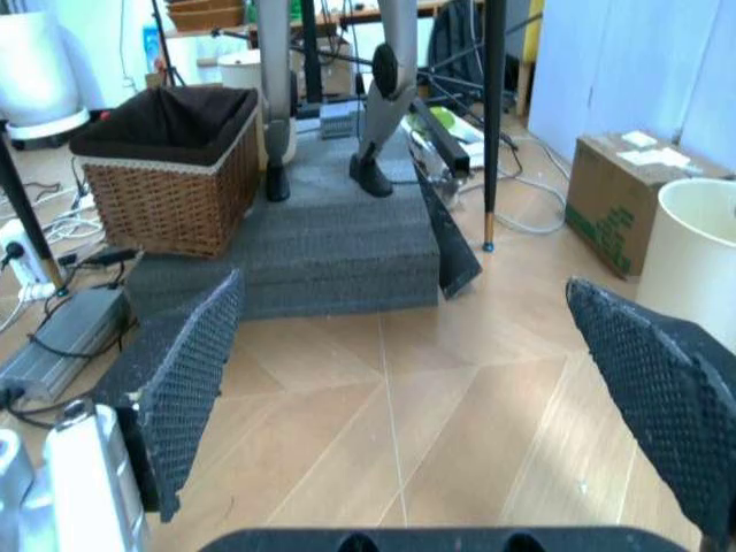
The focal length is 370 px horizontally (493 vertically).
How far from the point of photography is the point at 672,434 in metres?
0.09

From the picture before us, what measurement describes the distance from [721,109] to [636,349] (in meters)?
1.19

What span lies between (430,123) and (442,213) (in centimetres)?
48.3

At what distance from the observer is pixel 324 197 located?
1.13 m

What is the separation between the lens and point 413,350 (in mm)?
829

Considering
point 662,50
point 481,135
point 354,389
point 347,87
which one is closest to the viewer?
point 354,389

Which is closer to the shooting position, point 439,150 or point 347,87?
point 439,150

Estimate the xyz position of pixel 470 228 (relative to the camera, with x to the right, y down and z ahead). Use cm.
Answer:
(34.0, -11.3, 117.6)

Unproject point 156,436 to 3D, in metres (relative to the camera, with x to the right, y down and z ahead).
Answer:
(-0.042, 0.024, 0.074)

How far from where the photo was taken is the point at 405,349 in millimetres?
830

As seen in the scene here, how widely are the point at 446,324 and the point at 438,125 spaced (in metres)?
0.78

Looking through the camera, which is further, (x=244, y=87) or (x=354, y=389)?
(x=244, y=87)

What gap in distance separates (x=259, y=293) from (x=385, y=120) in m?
0.48

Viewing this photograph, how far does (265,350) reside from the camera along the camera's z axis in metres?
0.86

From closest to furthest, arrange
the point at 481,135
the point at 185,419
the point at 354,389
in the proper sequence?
the point at 185,419, the point at 354,389, the point at 481,135

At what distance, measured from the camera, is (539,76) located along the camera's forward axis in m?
1.65

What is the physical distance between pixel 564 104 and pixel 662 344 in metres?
1.69

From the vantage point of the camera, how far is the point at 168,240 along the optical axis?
906mm

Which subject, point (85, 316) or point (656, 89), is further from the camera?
point (656, 89)

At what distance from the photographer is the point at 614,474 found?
1.977 ft

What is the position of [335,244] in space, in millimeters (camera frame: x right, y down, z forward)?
(-71, -59, 935)

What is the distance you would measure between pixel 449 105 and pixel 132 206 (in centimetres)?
157.9

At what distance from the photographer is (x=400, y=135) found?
58.40 inches
